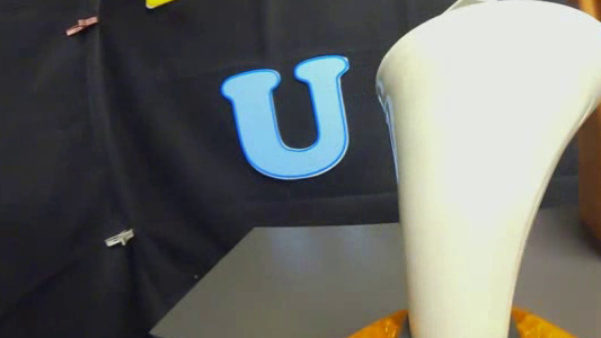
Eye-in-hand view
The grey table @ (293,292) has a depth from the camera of 0.468 m.
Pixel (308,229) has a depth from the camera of 0.615 m.
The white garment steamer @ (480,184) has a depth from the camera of 0.103 m.
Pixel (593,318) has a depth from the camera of 0.240 m.
